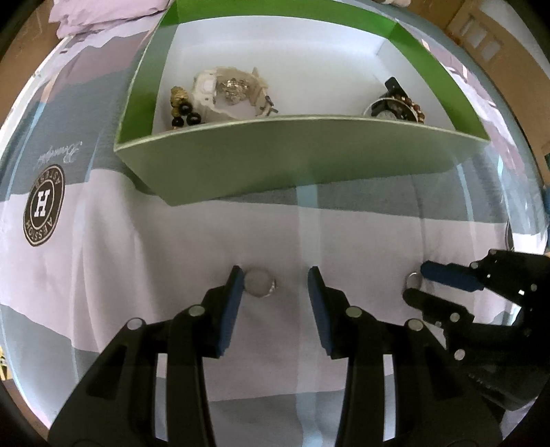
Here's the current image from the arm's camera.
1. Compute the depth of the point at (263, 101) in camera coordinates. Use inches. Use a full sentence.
Seen from the camera, the point at (263, 101) lies at a depth of 5.4 inches.
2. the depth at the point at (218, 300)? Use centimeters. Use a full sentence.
In this image, the depth of the point at (218, 300) is roughly 8.6 centimeters.
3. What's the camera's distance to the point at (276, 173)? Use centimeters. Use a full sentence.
The point at (276, 173) sits 11.4 centimeters from the camera.
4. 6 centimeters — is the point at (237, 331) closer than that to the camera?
no
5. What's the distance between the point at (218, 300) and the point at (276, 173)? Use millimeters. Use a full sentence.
The distance separating the point at (218, 300) and the point at (276, 173) is roughly 72 millimeters.
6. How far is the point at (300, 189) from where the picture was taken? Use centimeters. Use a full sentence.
Measured from the camera, the point at (300, 189) is 14.2 centimeters away.
